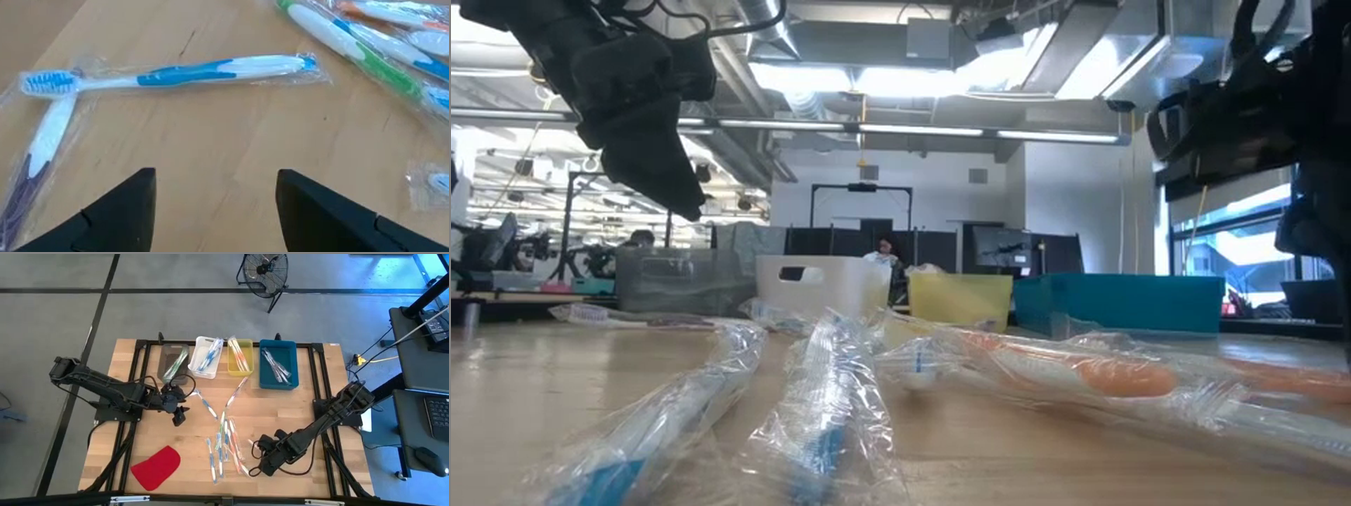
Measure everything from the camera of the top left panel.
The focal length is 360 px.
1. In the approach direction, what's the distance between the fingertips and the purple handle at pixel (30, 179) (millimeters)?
It's 73 millimeters.
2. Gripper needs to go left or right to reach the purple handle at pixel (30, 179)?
Left, judging by the image.
